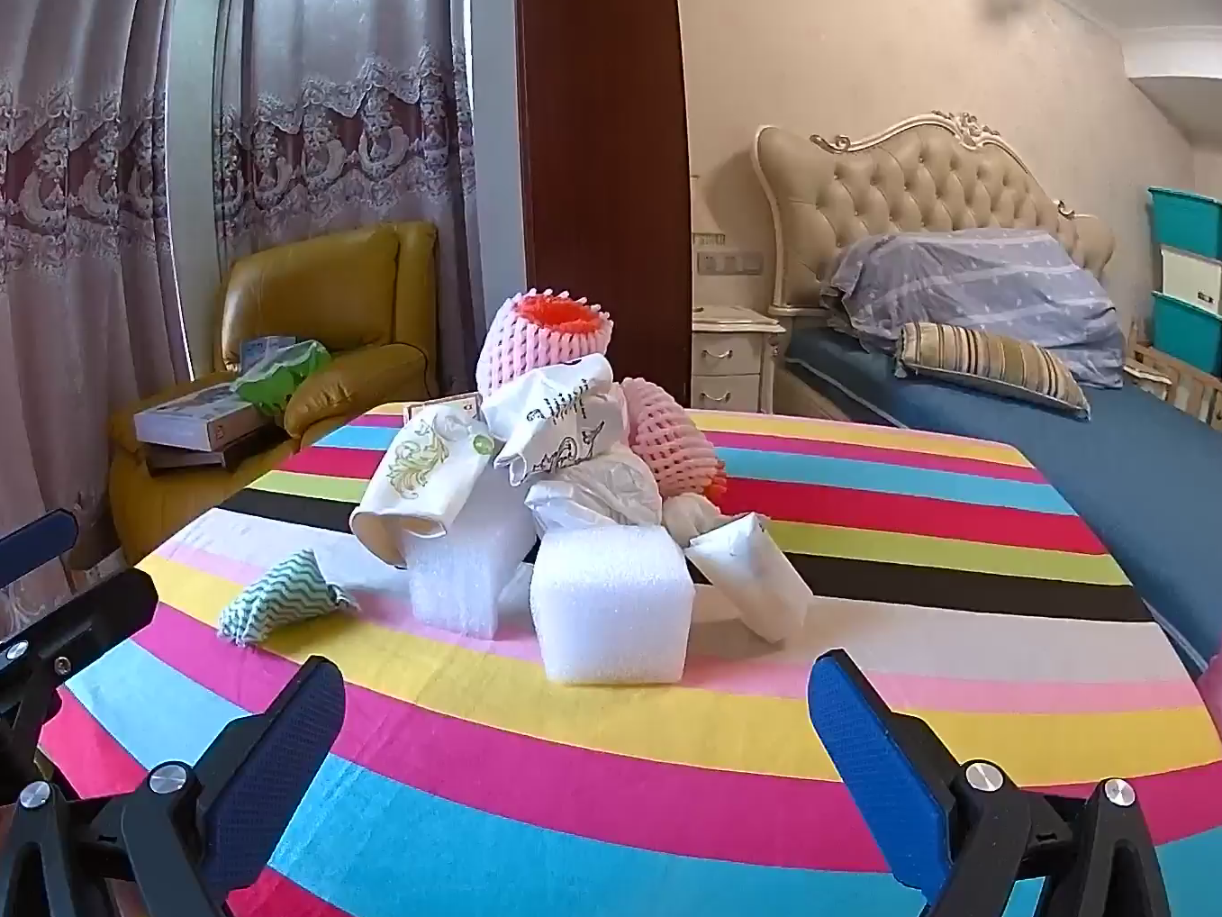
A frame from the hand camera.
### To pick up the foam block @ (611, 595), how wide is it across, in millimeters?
71 millimeters

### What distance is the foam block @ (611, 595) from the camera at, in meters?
0.234 meters

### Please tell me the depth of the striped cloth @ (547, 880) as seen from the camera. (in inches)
6.5 inches

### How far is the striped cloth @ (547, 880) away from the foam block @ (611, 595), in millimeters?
120 millimeters

